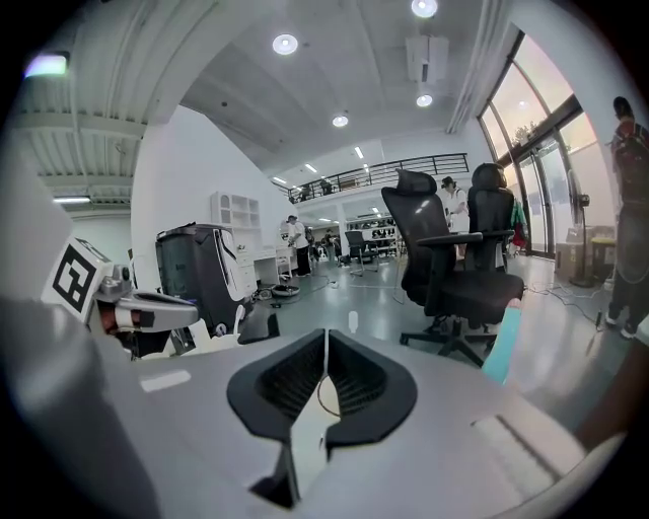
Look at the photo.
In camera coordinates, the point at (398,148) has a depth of 499 centimetres.
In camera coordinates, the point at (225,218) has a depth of 239 centimetres.
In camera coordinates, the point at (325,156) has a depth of 626 centimetres.
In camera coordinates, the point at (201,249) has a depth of 110 centimetres.
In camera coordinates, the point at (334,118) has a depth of 473 centimetres.
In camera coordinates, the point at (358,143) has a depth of 510 centimetres.
